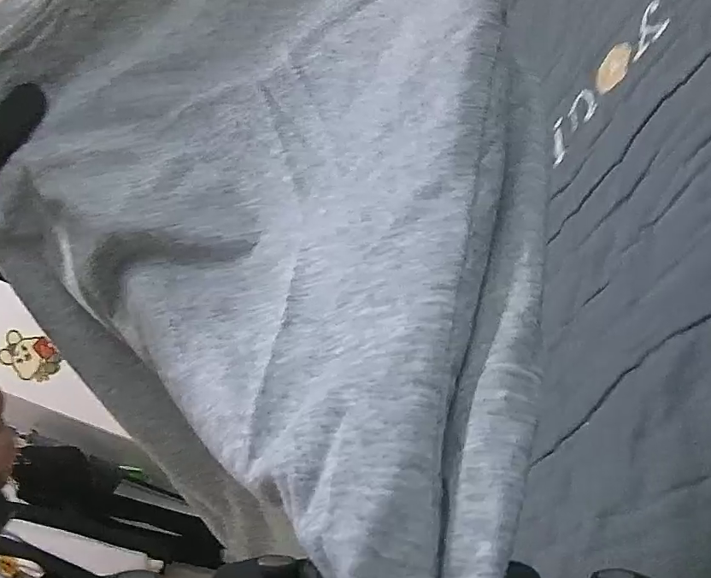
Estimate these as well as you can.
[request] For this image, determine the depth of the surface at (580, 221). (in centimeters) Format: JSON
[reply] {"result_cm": 50.5}
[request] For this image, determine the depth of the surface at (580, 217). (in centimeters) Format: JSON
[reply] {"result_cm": 50.2}
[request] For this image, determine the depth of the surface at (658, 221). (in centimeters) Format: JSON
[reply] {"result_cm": 39.9}
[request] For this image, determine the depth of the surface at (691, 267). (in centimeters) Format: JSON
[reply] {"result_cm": 34.9}
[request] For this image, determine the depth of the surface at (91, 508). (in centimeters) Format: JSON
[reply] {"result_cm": 183.8}
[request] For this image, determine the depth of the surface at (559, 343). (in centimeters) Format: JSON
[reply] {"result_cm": 46.4}
